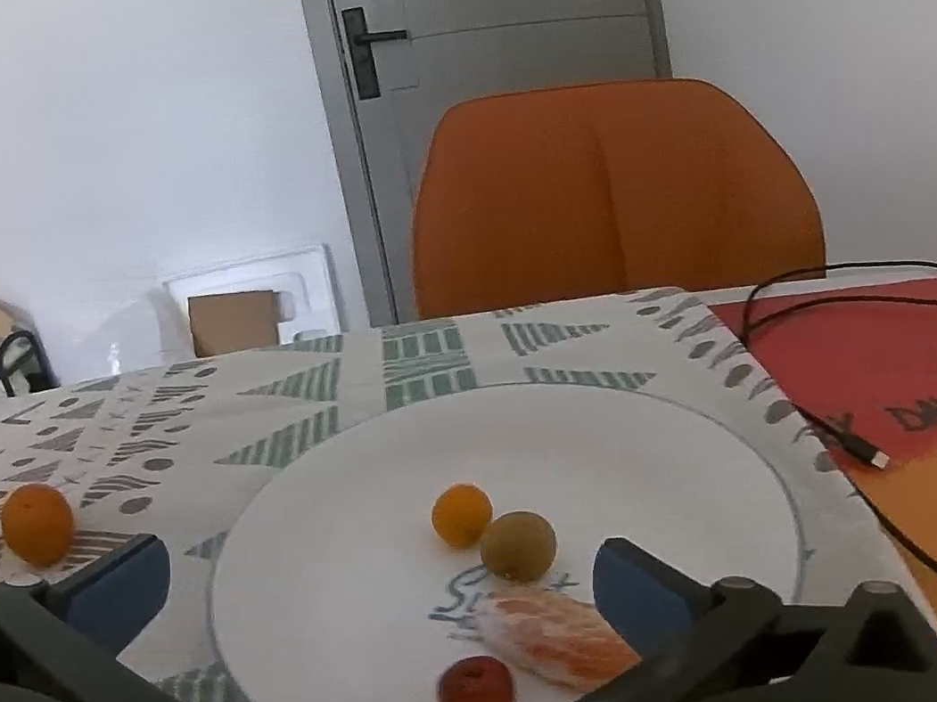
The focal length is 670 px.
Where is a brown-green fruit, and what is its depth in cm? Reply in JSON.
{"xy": [517, 547], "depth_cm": 24.0}
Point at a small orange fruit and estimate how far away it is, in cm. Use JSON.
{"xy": [462, 513], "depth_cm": 25.9}
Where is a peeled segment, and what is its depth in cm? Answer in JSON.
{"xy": [560, 638], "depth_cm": 18.8}
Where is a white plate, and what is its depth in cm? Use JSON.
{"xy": [671, 436], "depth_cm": 25.8}
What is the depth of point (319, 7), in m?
1.449
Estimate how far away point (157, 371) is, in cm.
54.3
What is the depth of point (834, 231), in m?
0.943
